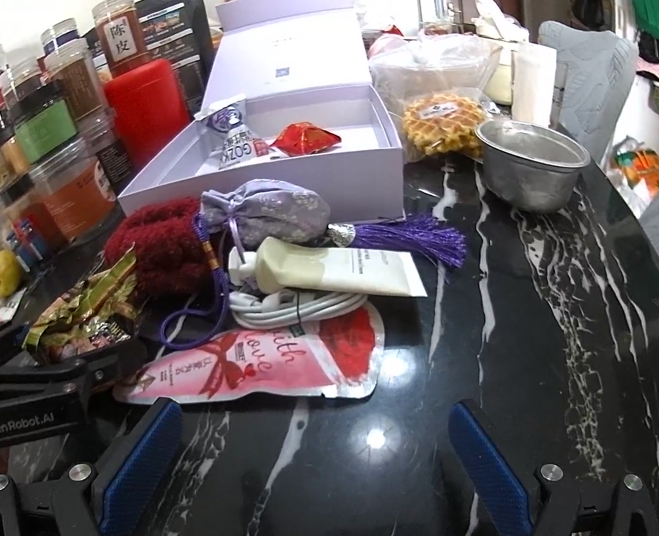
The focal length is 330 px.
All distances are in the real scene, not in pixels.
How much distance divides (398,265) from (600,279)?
15.0 cm

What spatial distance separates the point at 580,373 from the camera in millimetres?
131

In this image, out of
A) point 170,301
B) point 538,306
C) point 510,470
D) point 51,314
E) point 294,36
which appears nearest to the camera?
point 510,470

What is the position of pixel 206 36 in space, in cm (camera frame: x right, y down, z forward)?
(-18.0, -36.1, 39.6)

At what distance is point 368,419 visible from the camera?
136 mm

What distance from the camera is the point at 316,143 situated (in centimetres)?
32.7

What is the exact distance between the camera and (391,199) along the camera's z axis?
22.8 centimetres

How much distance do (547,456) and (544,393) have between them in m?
0.032

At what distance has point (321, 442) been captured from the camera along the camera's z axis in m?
0.131

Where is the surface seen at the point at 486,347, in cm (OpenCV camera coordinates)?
(8.1, 3.9, 15.4)

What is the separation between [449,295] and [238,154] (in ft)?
0.865

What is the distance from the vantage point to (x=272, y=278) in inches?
6.36

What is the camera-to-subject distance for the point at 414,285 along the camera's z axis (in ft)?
0.536

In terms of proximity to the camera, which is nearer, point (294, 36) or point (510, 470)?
point (510, 470)

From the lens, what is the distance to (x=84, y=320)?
144 millimetres

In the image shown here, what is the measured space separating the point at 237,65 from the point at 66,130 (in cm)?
25.4

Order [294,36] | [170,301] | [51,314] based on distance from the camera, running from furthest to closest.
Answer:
[294,36] > [170,301] > [51,314]

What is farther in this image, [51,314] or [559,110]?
[559,110]

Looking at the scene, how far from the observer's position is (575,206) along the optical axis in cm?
23.7

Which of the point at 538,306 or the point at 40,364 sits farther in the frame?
the point at 538,306

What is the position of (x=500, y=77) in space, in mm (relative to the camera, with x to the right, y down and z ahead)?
(271, -309, 418)

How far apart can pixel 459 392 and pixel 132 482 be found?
0.136 meters

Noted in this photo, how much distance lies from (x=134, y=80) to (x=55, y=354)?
0.350m
